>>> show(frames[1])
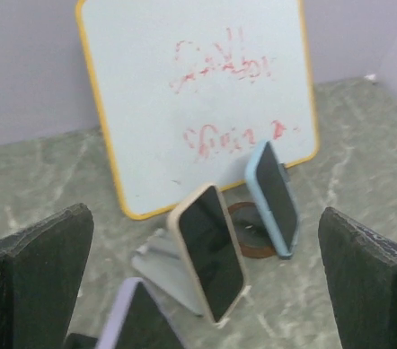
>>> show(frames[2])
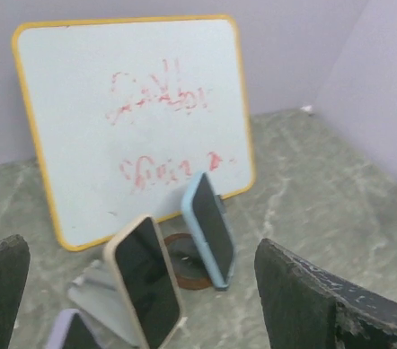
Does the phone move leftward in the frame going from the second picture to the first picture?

No

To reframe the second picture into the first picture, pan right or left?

Left

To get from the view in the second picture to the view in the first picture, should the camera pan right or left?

Left

